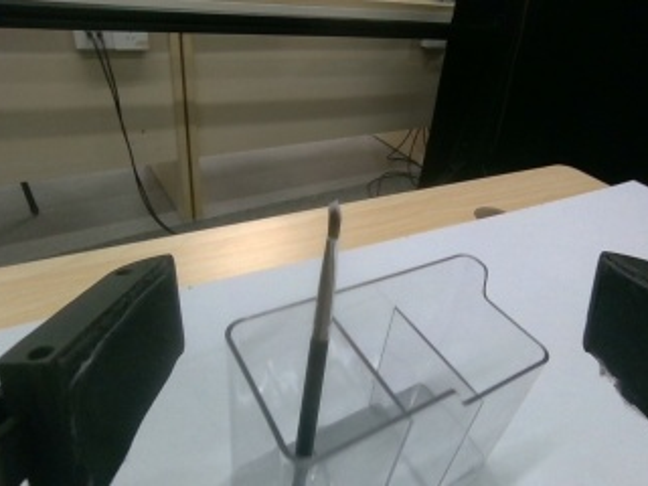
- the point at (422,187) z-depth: 158 cm.
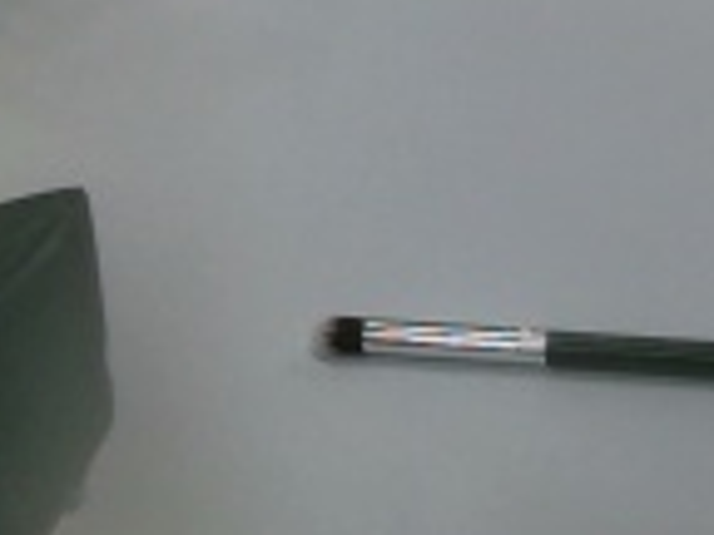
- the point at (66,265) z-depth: 8 cm.
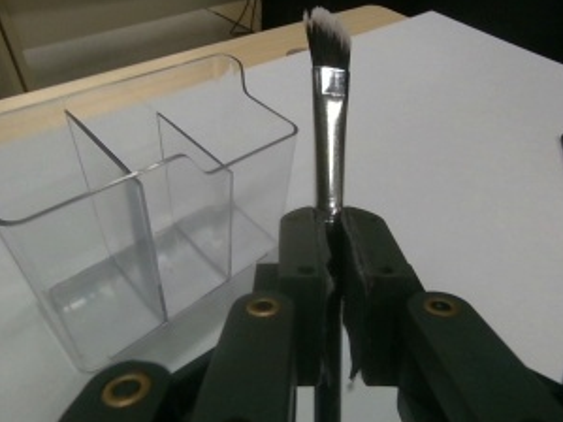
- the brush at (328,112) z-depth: 9 cm.
